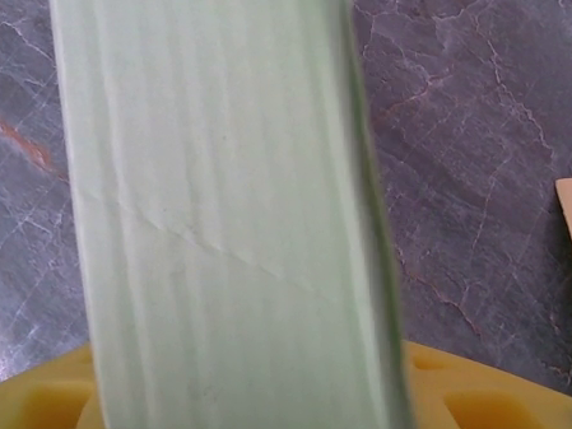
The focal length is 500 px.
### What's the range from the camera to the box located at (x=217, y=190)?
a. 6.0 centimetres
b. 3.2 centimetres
a.

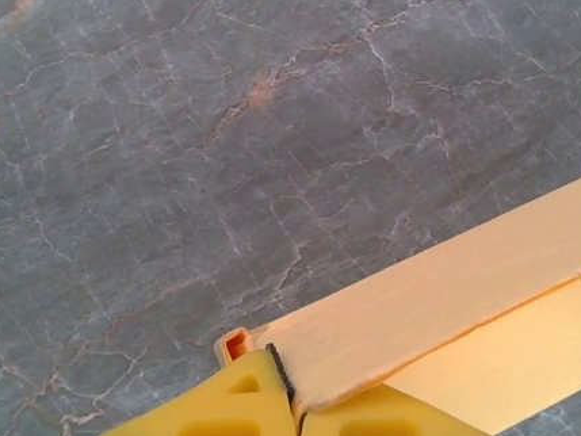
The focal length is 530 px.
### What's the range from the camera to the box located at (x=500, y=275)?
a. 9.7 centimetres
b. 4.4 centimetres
a.

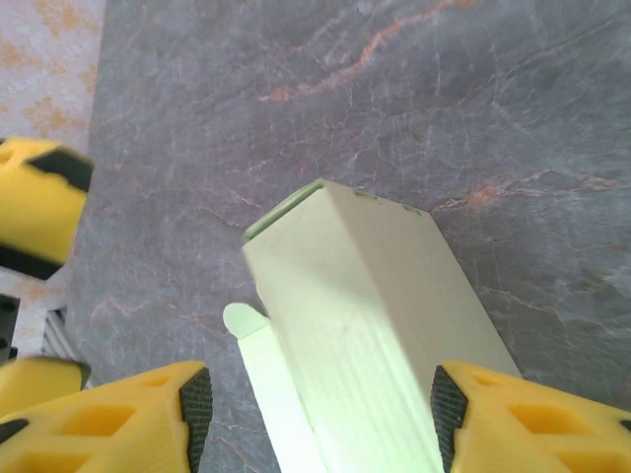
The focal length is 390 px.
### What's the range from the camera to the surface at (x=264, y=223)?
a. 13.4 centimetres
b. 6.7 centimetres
a.

